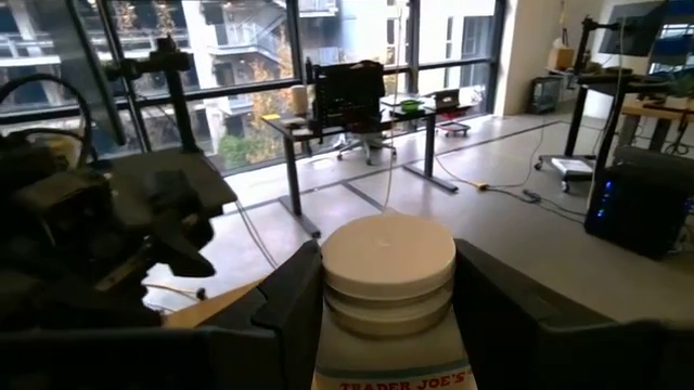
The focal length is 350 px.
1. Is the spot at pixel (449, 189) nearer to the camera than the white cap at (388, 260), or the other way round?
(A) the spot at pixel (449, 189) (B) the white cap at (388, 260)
(B)
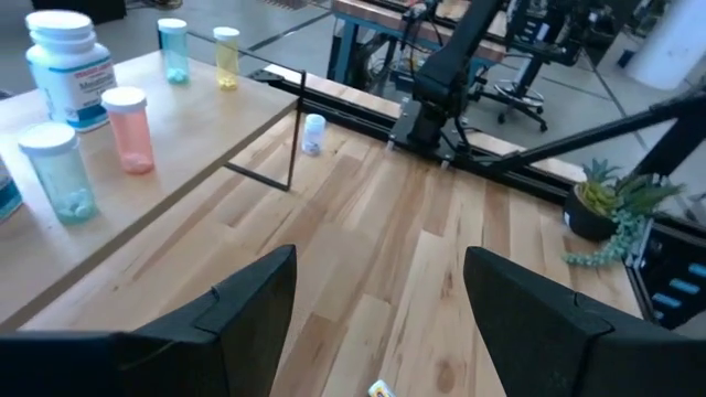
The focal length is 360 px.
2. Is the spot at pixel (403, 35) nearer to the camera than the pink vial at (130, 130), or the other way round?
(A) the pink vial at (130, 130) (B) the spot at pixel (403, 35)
(A)
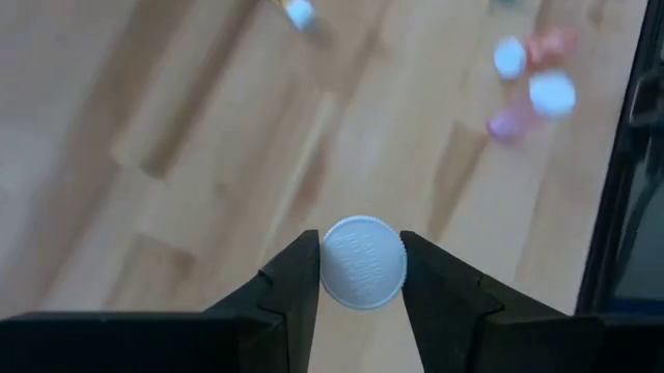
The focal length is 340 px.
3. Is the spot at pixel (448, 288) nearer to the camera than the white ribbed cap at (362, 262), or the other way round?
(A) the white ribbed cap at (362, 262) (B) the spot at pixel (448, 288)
(B)
